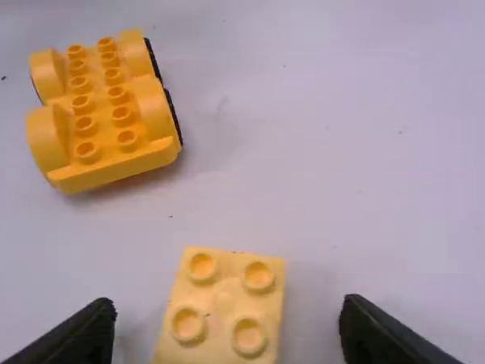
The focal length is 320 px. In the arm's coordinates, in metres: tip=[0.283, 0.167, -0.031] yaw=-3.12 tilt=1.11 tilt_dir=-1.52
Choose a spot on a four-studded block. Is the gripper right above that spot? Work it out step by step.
Four-studded block: at (223, 307)
Where the gripper would land: (229, 314)
Gap right in the picture ≈ -0.001 m
Gap up in the picture ≈ -0.002 m
Picture right, in the arm's axes = (cos(yaw), sin(yaw)) = (cos(-3.12), sin(-3.12)) = (-1.000, -0.022)
Picture up, in the arm's axes = (-sin(yaw), cos(yaw)) = (0.022, -1.000)
Move = gap right × picture right + gap up × picture up = -0.001 × (-1.000, -0.022) + (-0.002) × (0.022, -1.000) = (0.001, 0.002) m
New position = tip + move = (0.283, 0.167) + (0.001, 0.002) = (0.284, 0.169) m
Distance to move = √(0.001² + 0.002²) = 0.002 m
Lined up (within 0.02 m)? 0.002 < 0.02, so yes
